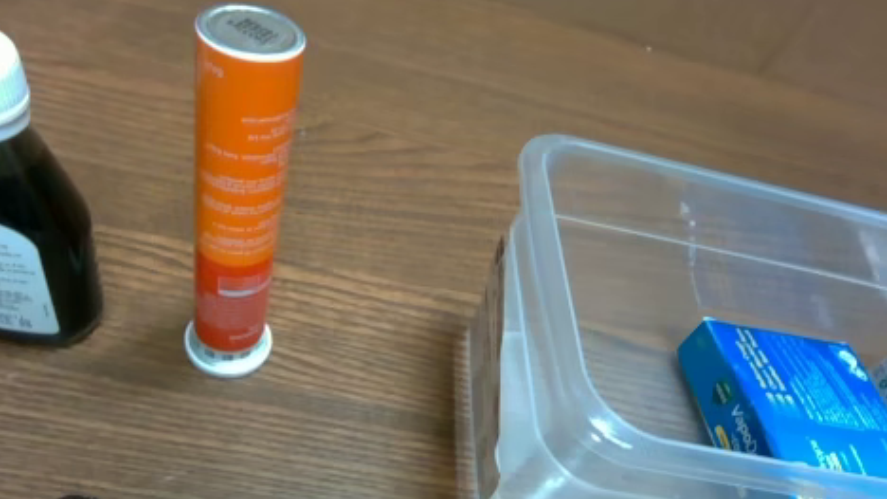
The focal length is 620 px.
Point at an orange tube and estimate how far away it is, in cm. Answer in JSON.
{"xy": [249, 40], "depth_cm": 15.0}
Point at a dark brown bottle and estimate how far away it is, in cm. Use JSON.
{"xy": [0, 215], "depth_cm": 18.3}
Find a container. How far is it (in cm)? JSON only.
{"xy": [652, 243], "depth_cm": 25.7}
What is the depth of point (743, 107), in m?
0.536
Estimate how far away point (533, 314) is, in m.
0.177
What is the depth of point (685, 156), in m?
0.452
